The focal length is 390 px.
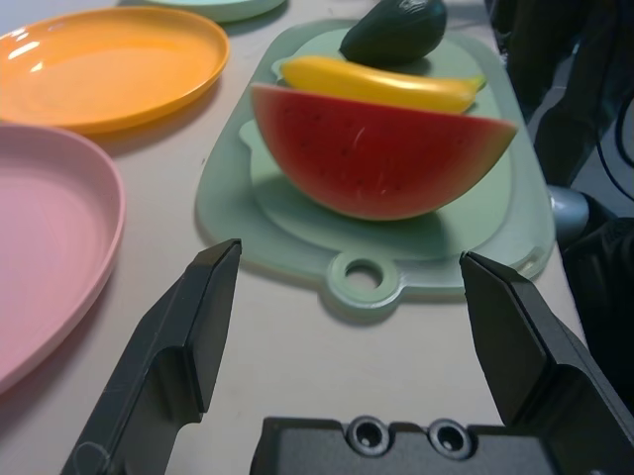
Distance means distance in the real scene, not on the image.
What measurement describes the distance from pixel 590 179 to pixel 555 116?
0.396m

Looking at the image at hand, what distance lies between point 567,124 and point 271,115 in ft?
3.491

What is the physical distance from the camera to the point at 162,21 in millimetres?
401

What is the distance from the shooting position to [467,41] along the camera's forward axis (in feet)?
1.269

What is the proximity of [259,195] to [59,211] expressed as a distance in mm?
119

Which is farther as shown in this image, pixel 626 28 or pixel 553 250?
pixel 626 28

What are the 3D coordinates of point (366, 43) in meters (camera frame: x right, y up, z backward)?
(0.045, 0.174, -0.341)

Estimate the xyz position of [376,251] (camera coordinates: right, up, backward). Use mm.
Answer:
(34, -6, -214)

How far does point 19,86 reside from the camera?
1.073ft

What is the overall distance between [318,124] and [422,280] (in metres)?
0.098

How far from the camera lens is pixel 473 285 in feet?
0.383

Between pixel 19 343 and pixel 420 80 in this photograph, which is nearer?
pixel 19 343

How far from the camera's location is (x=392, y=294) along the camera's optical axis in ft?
0.644

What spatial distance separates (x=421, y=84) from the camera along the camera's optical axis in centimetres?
27.6

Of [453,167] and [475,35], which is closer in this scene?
[453,167]

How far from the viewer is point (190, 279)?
0.316 ft

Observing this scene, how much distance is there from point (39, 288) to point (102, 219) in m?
0.049

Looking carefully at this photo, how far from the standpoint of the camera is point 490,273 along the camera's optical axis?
0.106 meters

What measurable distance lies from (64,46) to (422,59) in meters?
0.342

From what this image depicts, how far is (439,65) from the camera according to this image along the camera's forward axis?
353mm

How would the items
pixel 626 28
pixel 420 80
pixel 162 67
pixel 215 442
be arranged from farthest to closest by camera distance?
1. pixel 626 28
2. pixel 162 67
3. pixel 420 80
4. pixel 215 442

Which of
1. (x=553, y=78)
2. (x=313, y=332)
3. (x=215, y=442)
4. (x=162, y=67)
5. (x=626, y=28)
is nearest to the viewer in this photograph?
(x=215, y=442)

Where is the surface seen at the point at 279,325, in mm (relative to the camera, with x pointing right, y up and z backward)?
(-17, -42, -193)
